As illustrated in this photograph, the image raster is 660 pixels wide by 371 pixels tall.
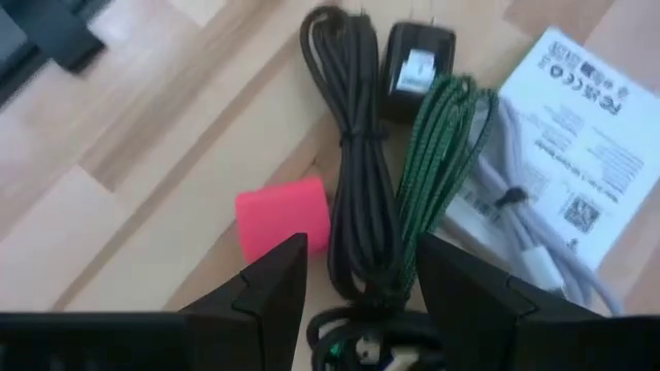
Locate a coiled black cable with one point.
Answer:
(361,196)

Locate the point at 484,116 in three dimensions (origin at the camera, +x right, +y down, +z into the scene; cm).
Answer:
(6.9, -3.2, 15.1)

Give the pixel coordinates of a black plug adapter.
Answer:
[415, 60]

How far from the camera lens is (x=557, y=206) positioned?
15.6 centimetres

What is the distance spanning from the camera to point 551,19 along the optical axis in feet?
0.628

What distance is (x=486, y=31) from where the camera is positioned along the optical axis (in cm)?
19.0

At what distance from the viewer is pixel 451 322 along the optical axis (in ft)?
0.272

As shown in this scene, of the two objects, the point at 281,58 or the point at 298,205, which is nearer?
the point at 298,205

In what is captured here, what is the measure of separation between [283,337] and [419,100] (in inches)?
4.55

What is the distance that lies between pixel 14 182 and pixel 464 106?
23.1 cm

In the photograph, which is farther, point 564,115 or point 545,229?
point 564,115

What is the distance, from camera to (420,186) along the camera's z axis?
141 millimetres

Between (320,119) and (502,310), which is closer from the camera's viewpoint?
(502,310)

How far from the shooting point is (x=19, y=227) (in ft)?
0.574

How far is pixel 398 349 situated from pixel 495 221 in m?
0.075

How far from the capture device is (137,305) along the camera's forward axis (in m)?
0.167

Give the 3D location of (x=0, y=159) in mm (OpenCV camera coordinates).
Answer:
(-180, -15, 181)

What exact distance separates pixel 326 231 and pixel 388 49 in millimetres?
91

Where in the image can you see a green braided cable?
[438,155]

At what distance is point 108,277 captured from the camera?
0.557 feet
